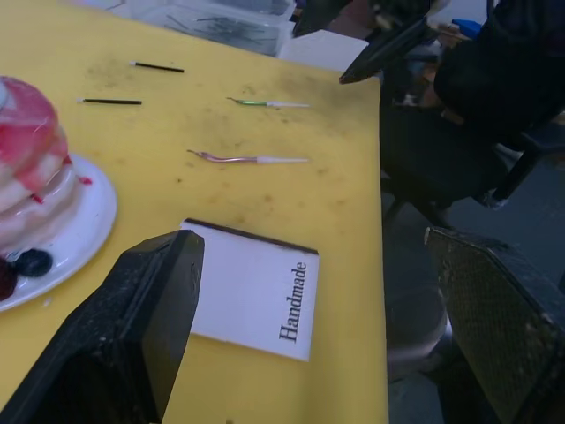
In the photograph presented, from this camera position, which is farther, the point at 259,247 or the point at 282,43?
the point at 282,43

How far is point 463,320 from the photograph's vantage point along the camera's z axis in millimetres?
82

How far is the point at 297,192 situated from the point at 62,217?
0.473ft

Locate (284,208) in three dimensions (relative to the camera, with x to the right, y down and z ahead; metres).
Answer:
(0.001, -0.003, 0.236)

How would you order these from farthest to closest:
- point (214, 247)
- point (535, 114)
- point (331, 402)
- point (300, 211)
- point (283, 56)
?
point (535, 114) > point (283, 56) > point (300, 211) > point (214, 247) > point (331, 402)

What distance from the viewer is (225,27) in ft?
1.47

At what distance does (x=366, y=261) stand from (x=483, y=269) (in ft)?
0.47

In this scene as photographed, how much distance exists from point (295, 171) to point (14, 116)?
17.3cm

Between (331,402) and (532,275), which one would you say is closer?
(532,275)

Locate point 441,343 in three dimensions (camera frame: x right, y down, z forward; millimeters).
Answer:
(132, 109, 289)

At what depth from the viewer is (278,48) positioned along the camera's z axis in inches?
17.32

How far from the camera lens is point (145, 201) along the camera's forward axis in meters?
0.22

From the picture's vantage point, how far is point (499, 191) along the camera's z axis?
106.0 cm

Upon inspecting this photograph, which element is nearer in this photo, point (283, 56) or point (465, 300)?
point (465, 300)

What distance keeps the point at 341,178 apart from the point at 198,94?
0.16 meters

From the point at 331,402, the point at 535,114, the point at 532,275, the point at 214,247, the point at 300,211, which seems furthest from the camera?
the point at 535,114

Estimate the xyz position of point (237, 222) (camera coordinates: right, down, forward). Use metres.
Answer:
(-0.029, 0.006, 0.219)

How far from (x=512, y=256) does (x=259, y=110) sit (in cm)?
27.8

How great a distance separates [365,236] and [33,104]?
0.20 metres

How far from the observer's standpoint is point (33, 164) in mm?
150

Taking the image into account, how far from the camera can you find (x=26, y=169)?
14.7 centimetres

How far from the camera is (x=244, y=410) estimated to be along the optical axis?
0.467 ft

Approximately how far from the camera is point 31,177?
5.89 inches
